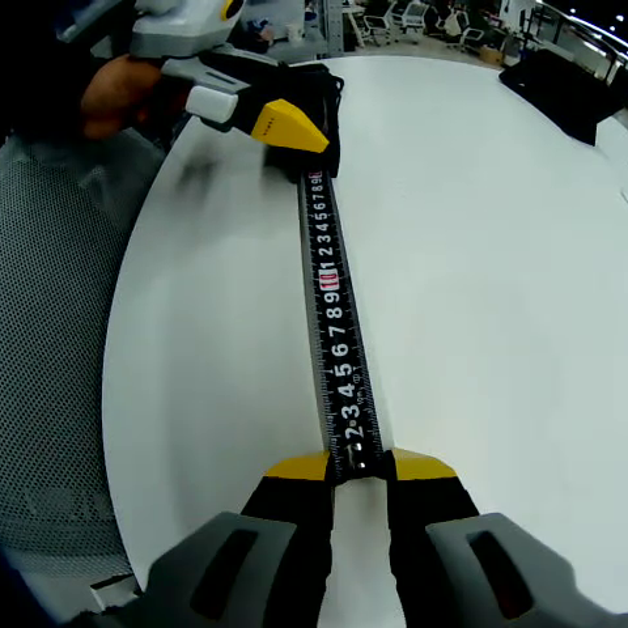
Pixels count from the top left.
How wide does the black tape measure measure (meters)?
0.024

